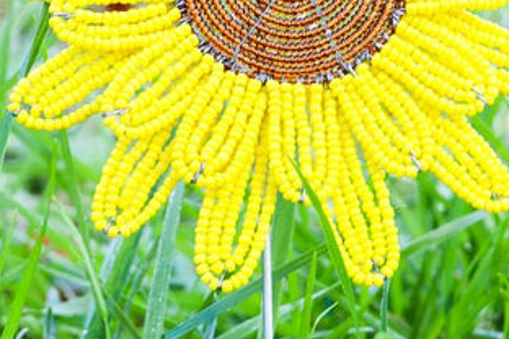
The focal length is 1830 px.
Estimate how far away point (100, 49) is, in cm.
44.1
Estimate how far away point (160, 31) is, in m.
0.44
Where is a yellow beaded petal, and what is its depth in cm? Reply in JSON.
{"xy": [361, 214], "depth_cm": 45.5}
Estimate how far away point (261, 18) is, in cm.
44.4
